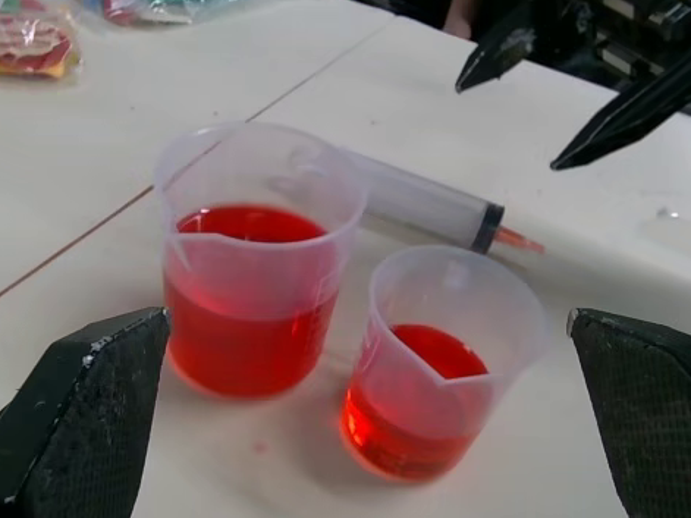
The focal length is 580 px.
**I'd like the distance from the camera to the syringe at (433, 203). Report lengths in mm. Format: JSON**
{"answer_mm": 412}

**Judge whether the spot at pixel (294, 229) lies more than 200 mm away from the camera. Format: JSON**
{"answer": true}

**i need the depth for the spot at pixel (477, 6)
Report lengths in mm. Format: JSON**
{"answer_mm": 1065}

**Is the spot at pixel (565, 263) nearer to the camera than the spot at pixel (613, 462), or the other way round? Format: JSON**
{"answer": "spot at pixel (613, 462)"}

